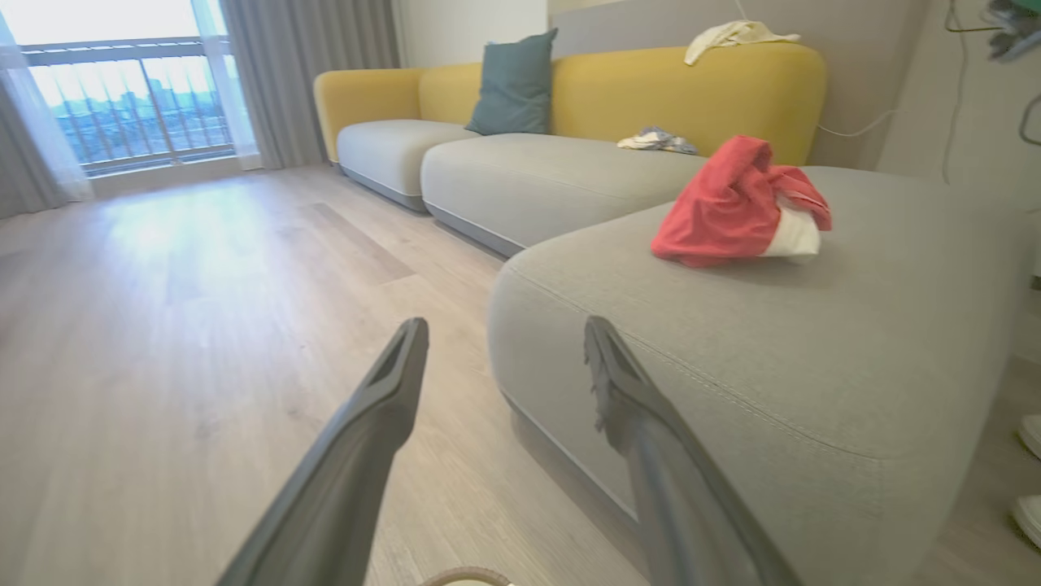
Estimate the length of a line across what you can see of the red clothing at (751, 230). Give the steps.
Actual span ≈ 14.2 cm
Opposite edges: (690, 182), (786, 258)
Apparent span = √((786 - 690)² + (258 - 182)²) = 122 px
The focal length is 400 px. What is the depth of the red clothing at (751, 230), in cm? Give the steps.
Depth = focal length · actual span / apparent span = 400 · 14.2 / 122 = 46.6 cm
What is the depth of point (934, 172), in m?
1.208
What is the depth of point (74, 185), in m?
2.345
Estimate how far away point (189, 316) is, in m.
1.155
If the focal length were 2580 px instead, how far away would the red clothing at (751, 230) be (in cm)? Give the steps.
Depth = focal length · actual span / apparent span = 2580 · 14.2 / 122 = 300.3 cm
